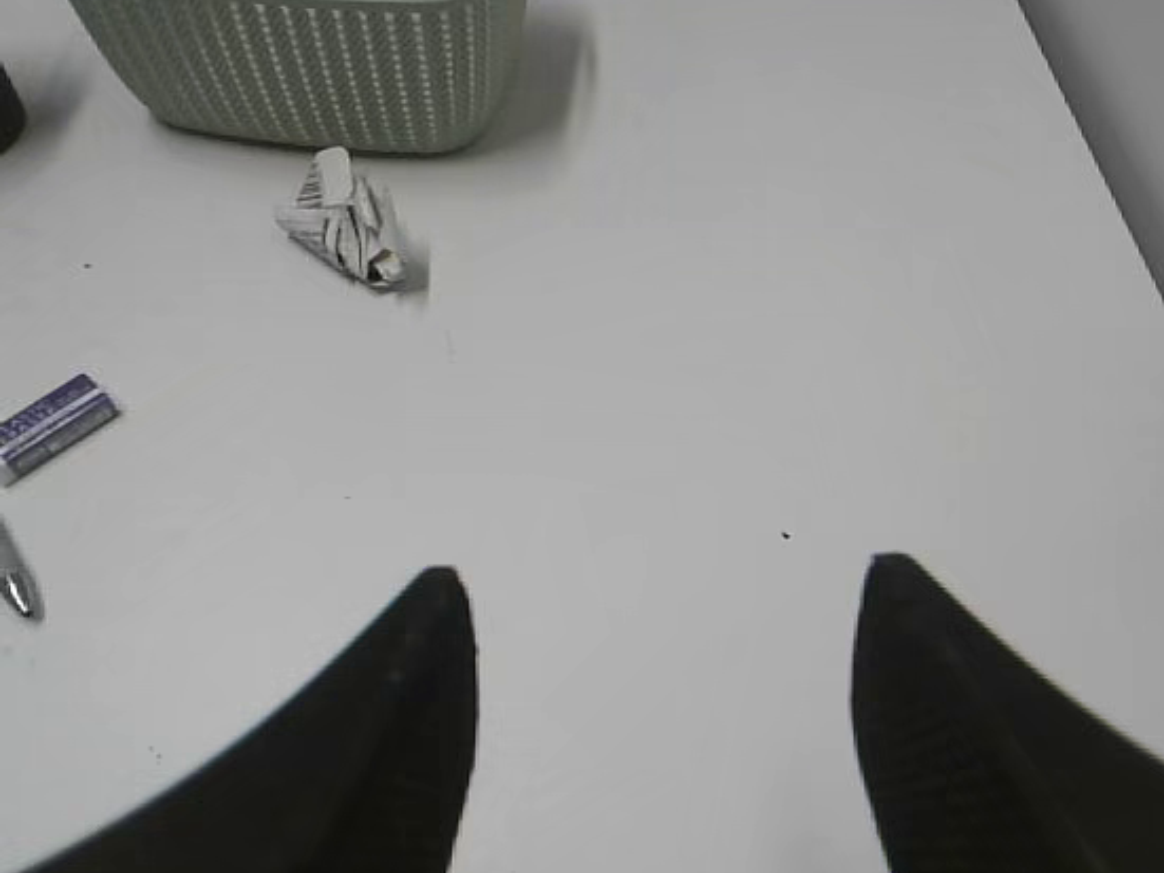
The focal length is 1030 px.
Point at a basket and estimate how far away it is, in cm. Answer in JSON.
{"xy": [320, 53], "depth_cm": 45.0}
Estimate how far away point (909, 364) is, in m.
0.434
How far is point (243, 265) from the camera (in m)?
0.457
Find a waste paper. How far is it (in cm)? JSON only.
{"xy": [343, 220], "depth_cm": 45.8}
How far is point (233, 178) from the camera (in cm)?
49.2
